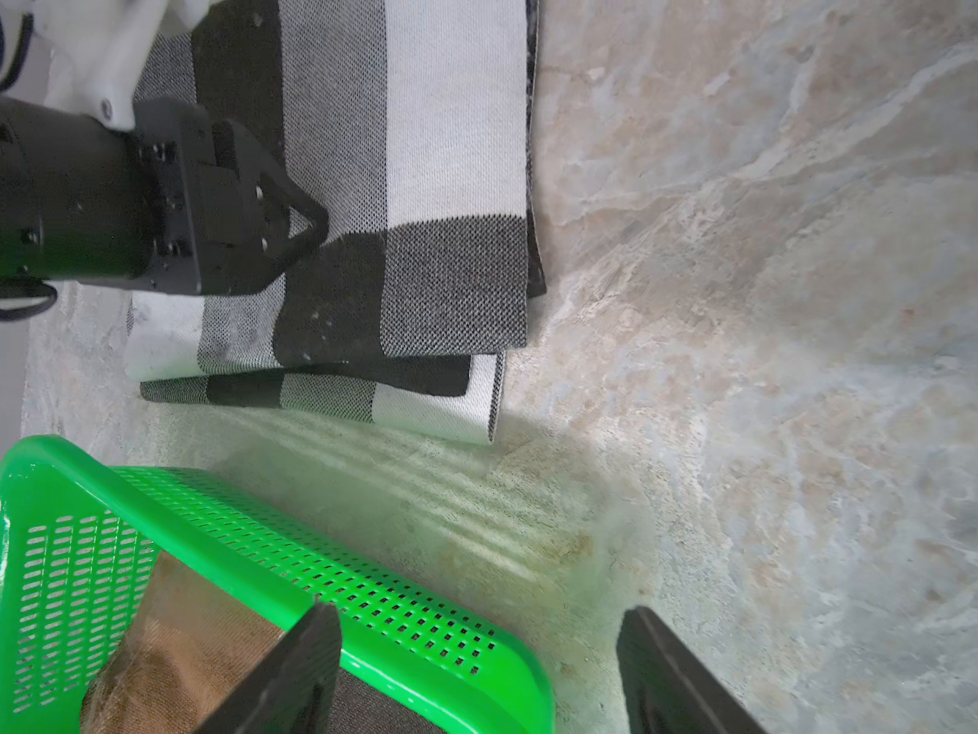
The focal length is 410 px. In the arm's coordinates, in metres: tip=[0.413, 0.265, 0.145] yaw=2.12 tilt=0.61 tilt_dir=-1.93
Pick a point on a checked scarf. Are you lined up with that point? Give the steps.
Checked scarf: pixel (417, 191)
Where the gripper would land if lowered vertically: (584, 484)
Error right in the picture ≈ -0.089 m
Error up in the picture ≈ 0.148 m
Picture right, in the arm's axes = (cos(yaw), sin(yaw)) = (cos(2.12), sin(2.12)) = (-0.522, 0.853)
Picture up, in the arm's axes = (-sin(yaw), cos(yaw)) = (-0.853, -0.522)
Move = error right × picture right + error up × picture up = -0.089 × (-0.522, 0.853) + 0.148 × (-0.853, -0.522) = (-0.080, -0.153) m
Target = tip + move = (0.413, 0.265) + (-0.080, -0.153) = (0.333, 0.112) m
Distance to move = √((-0.080)² + (-0.153)²) = 0.173 m
Lined up (within 0.02 m)? 0.173 ≥ 0.02, so no
